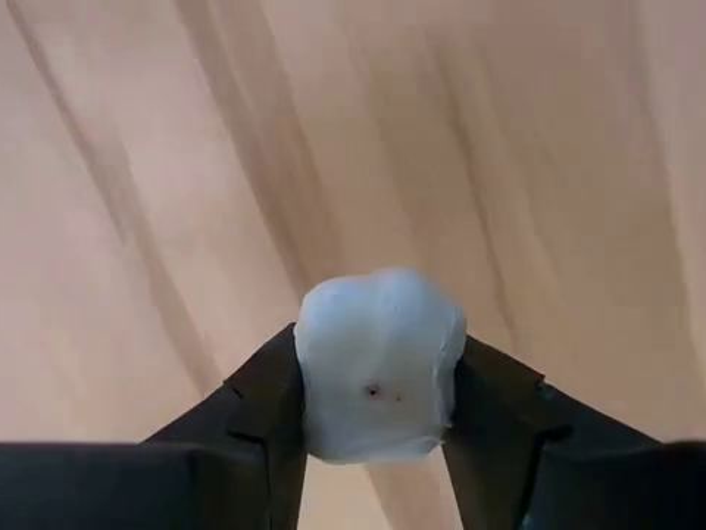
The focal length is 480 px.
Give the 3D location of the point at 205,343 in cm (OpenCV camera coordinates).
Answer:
(-5.3, 2.8, 16.6)

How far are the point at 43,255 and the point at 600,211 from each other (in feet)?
0.64

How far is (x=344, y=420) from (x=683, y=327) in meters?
0.17

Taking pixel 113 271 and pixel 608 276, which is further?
pixel 608 276

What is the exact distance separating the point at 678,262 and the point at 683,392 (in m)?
0.05

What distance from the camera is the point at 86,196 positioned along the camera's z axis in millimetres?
151

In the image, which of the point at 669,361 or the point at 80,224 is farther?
the point at 669,361

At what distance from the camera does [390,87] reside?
0.16 metres

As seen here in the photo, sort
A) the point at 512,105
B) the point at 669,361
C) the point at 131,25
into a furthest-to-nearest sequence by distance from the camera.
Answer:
the point at 669,361 → the point at 512,105 → the point at 131,25

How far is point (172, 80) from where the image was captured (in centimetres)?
14.7

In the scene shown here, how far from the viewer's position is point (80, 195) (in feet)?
0.49

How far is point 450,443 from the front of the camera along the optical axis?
0.294 feet

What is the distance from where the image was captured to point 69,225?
15.2cm

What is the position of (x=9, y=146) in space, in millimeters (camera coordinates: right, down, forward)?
(-109, -38, 145)

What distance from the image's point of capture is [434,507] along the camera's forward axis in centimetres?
19.3

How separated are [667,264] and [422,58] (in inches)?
4.65

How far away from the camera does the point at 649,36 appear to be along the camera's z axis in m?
0.16
